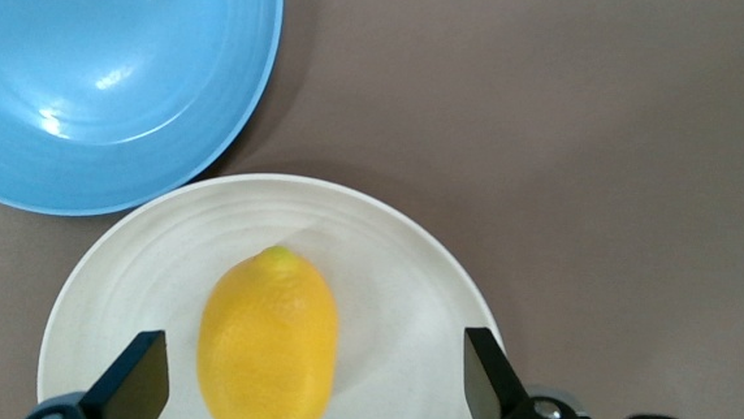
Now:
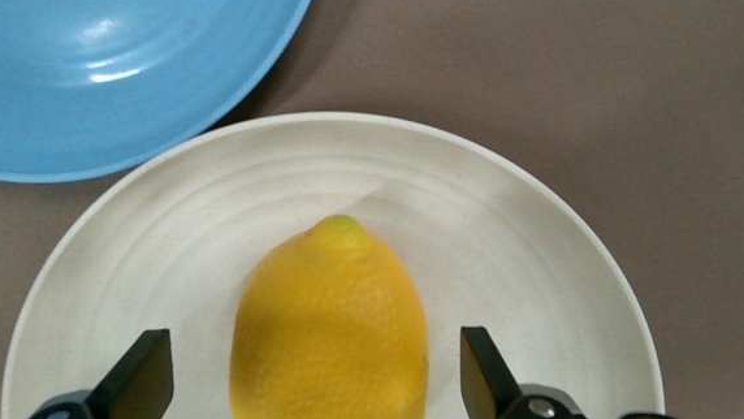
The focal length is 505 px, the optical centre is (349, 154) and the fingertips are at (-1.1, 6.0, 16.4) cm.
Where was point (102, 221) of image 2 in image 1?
[111, 244]
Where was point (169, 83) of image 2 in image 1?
[163, 145]
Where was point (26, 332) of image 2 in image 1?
[56, 321]
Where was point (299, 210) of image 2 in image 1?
[256, 237]
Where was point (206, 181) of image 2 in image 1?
[188, 215]
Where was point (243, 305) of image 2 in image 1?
[208, 308]
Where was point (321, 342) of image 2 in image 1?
[257, 337]
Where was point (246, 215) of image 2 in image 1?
[217, 240]
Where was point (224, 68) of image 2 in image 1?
[202, 136]
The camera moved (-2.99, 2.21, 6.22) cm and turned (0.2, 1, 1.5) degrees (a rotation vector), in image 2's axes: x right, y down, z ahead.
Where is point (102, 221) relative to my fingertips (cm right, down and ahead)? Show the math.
In image 1: (111, 244)
Lens distortion: small
With the camera's turn undone = (111, 244) rotated by (-0.2, -1, -1.5) degrees = (102, 253)
Shift in y = 253 - 221 = 32 px
Pixels from centre = 253 - 154 = 99 px
Depth = (focal length · move down - pixels from centre · move ahead) / shift = (505 · 2.21 - 99 · 6.22) / 32 = (1116.05 - 615.78) / 32 = 500.27 / 32 = 15.6 cm
Right of the camera = (x - centre x) · depth / focal length = (102 - 349) · 15.6 / 505 = -7.6 cm
Down from the camera = (y - centre y) · depth / focal length = (221 - 154) · 15.6 / 505 = 2.1 cm
From the fingertips = (right, down, depth) - fingertips = (-7.6, 2.1, 15.6) - (-1.1, 6.0, 16.4) = (-6.5, -3.9, -0.8) cm
Between the fingers? no
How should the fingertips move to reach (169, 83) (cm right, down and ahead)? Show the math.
In image 1: (163, 145)
Lens distortion: small
With the camera's turn undone = (163, 145) rotated by (-0.2, -1, -1.5) degrees = (153, 152)
Shift in y = 152 - 83 = 69 px
Pixels from centre = 152 - 154 = -2 px
Depth = (focal length · move down - pixels from centre · move ahead) / shift = (505 · 2.21 - (-2) · 6.22) / 69 = (1116.05 - (-12.44)) / 69 = 1128.49 / 69 = 16.4 cm
Right of the camera = (x - centre x) · depth / focal length = (169 - 349) · 16.4 / 505 = -5.8 cm
Down from the camera = (y - centre y) · depth / focal length = (83 - 154) · 16.4 / 505 = -2.3 cm
From the fingertips = (right, down, depth) - fingertips = (-5.8, -2.3, 16.4) - (-1.1, 6.0, 16.4) = (-4.7, -8.3, 0.0) cm
Between the fingers? no
